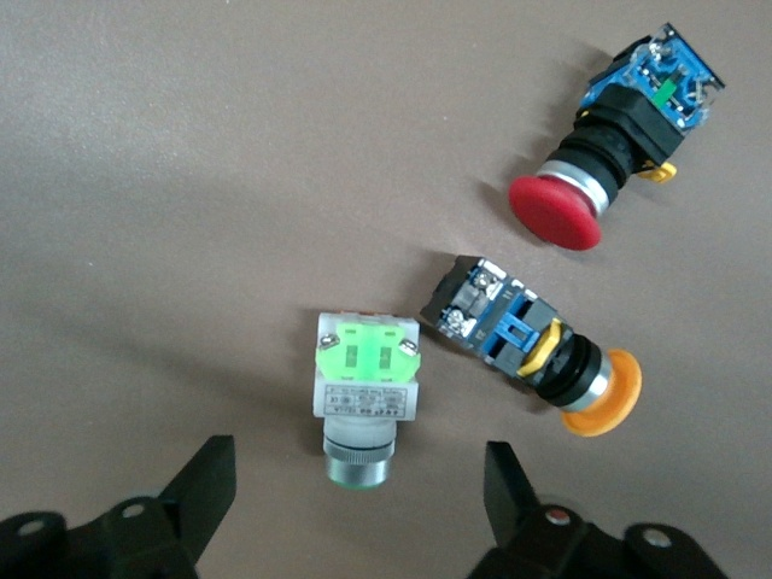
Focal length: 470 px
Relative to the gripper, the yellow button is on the right.
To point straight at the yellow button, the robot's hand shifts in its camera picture up.
